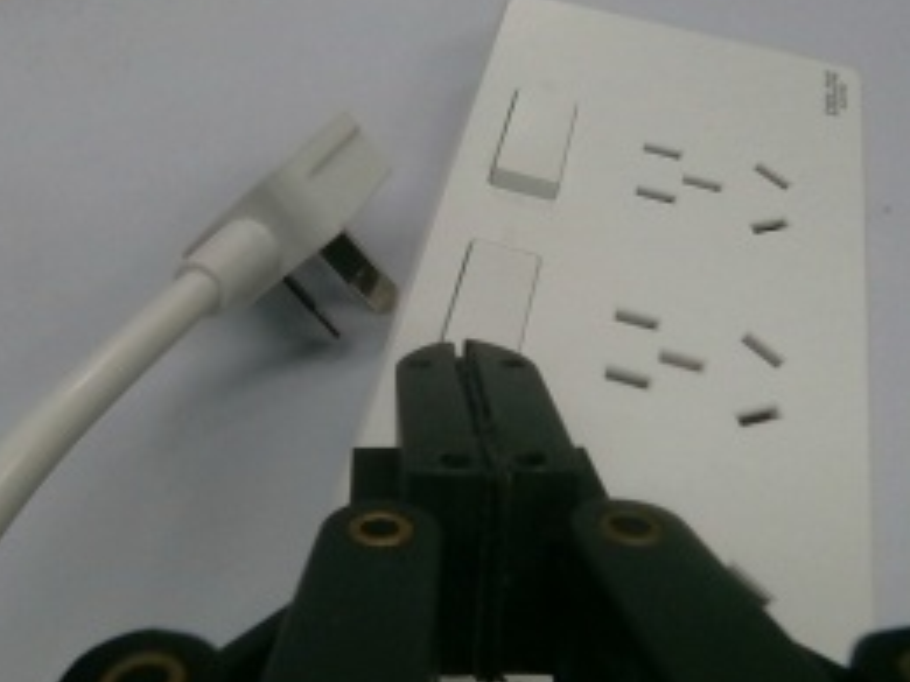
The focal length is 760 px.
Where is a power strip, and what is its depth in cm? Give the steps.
Pixel: (645, 250)
Opposite edges: (436, 220), (865, 372)
Size in the image = sqrt((865 - 436)**2 + (372 - 220)**2) = 455 px
Actual size ~ 8.4 cm
Distance from the camera = focal length * actual size / size in the image = 760 * 8.4 / 455 = 14.0 cm
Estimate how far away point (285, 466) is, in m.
0.150
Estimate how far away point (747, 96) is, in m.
0.170
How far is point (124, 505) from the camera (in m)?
0.146
